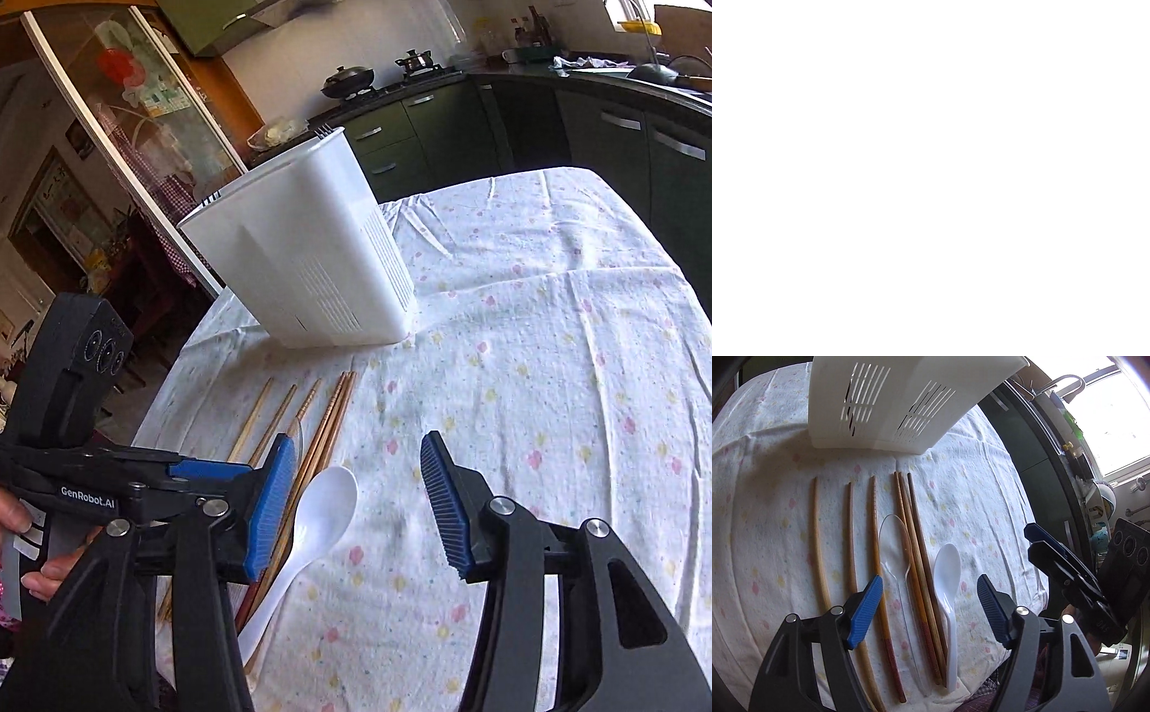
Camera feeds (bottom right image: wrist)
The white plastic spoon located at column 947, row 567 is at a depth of 16.2 centimetres.
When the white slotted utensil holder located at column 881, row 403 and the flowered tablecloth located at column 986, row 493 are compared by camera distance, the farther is the flowered tablecloth.
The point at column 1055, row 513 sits 50.5 centimetres from the camera.
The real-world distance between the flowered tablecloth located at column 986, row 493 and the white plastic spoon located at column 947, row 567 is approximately 13.5 centimetres.
